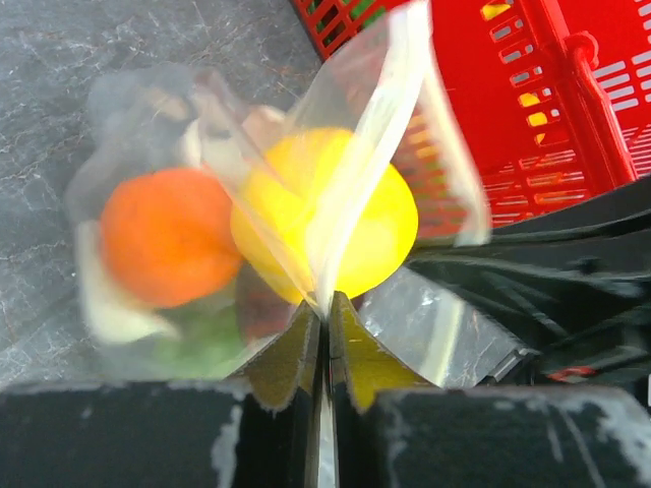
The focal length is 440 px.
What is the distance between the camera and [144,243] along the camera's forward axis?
0.745ft

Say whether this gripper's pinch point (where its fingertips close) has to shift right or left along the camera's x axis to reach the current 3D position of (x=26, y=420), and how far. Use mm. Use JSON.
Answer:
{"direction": "left", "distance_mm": 22}

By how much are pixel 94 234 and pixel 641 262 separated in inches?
12.76

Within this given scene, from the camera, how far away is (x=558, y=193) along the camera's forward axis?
32.2 cm

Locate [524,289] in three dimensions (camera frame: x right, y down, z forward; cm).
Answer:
(8.9, 2.0, 19.6)

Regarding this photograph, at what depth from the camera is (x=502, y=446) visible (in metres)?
0.030

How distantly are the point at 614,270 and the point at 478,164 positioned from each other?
21.8 cm

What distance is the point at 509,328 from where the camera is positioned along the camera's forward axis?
0.721ft

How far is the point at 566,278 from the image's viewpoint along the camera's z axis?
0.571 feet

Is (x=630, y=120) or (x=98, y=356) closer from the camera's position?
(x=98, y=356)

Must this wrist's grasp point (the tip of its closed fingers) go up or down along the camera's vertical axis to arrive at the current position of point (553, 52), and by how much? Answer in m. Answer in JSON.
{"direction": "up", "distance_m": 0.135}

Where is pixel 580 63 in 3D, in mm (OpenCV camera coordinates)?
(147, -104, 251)

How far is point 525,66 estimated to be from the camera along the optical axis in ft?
0.945

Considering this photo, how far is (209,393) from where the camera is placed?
0.109 feet

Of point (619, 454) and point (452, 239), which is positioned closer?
point (619, 454)

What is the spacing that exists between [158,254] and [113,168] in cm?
14.2

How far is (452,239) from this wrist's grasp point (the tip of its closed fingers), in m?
0.090

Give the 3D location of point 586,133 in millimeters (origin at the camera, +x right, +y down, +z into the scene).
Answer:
(166, -70, 275)

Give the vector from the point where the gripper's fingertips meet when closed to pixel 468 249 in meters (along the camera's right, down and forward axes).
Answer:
(0.067, -0.016, 0.055)

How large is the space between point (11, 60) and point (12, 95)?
0.97 inches

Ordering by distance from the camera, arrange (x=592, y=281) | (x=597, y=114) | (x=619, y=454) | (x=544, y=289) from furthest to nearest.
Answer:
(x=597, y=114), (x=544, y=289), (x=592, y=281), (x=619, y=454)

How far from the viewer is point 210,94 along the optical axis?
378 mm

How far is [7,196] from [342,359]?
0.301 meters

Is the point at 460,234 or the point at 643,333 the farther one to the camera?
the point at 460,234

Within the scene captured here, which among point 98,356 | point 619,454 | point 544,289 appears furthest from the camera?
point 98,356

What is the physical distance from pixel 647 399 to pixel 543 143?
324 millimetres

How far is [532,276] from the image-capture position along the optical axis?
7.27 inches
